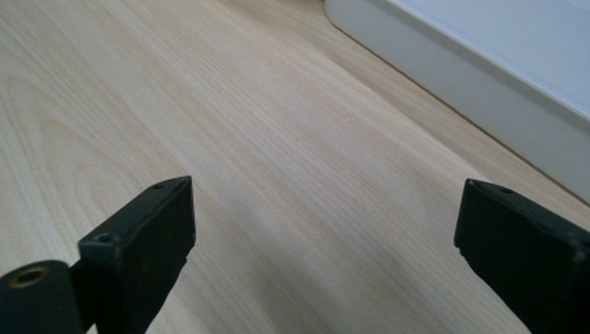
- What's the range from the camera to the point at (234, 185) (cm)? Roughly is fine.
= 14
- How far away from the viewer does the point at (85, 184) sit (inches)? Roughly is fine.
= 6
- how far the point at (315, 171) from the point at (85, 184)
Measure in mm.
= 110
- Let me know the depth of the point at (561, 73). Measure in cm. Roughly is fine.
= 16
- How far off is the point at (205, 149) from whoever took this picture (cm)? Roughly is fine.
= 15
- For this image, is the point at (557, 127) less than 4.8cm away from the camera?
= no
